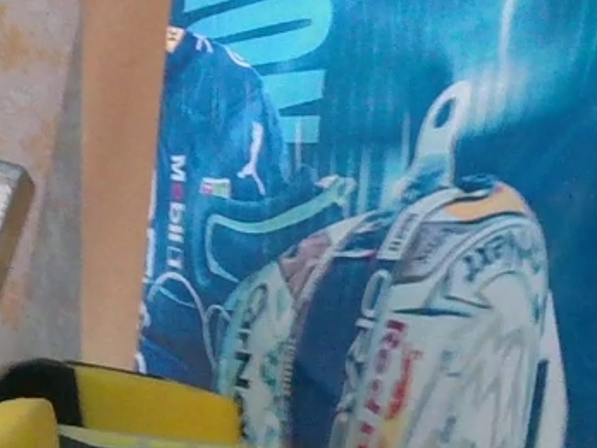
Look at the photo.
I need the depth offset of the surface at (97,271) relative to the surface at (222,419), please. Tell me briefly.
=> It's 120 millimeters farther away.
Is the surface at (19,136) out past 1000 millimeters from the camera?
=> no
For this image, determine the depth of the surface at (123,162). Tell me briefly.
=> The depth is 345 millimeters.
